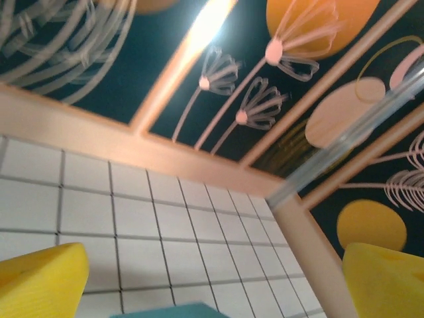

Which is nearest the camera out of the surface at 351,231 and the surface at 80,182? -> Looks like the surface at 80,182.
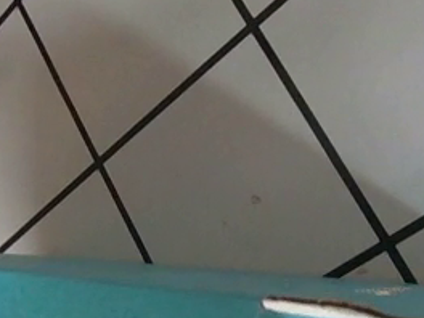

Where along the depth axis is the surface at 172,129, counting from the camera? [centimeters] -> Maybe 27.8 cm.
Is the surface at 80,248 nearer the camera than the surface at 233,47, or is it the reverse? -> The surface at 233,47 is nearer the lens.
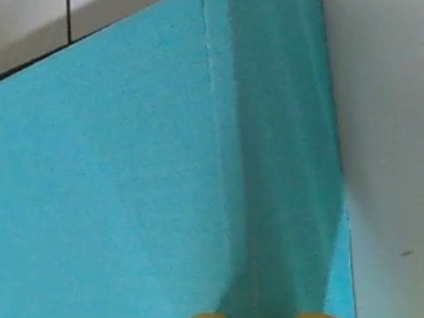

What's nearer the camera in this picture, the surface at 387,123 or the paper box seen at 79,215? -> The surface at 387,123, by the look of it.
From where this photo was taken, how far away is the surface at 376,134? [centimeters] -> 10.0 cm, roughly.
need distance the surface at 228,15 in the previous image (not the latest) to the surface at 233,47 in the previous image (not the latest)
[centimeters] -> roughly 1.3 cm
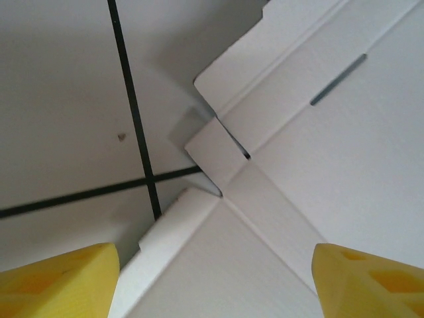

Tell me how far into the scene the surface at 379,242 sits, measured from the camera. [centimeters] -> 18.6 cm.
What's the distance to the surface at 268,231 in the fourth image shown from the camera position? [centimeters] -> That's 15.6 cm.
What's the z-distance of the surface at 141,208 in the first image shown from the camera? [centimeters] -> The camera is 58.3 cm from the surface at 141,208 in the first image shown.
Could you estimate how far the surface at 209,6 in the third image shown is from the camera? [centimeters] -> Maybe 9.3 cm.
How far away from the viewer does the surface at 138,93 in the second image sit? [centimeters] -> 28.8 cm, roughly.
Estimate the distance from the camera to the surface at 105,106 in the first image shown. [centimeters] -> Roughly 51.5 cm from the viewpoint.
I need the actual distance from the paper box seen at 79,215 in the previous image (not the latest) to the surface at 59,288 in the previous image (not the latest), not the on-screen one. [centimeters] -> I'd say 2.1 cm.
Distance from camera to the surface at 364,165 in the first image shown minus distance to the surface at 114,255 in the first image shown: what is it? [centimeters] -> It's 33.6 cm farther away.
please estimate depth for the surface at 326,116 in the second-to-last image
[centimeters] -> Depth: 10.5 cm.
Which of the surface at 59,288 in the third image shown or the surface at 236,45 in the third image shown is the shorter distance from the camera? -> It looks like the surface at 236,45 in the third image shown is nearer.
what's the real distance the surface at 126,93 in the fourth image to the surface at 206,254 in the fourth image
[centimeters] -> I get 9.3 cm.
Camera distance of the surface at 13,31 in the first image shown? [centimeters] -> 38.2 cm or so.
